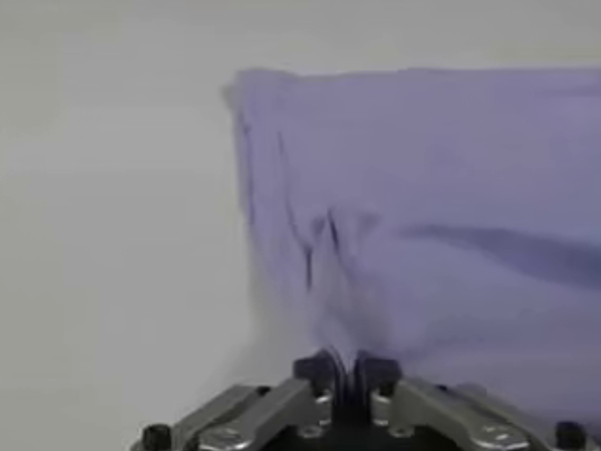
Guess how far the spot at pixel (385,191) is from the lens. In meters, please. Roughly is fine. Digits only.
0.35
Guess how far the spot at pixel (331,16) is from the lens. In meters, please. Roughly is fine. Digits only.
0.54
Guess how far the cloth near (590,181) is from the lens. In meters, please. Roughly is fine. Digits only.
0.36
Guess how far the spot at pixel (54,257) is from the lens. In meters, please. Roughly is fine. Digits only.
0.32
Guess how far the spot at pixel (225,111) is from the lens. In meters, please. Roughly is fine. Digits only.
0.43
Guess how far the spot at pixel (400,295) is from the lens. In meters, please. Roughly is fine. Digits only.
0.29
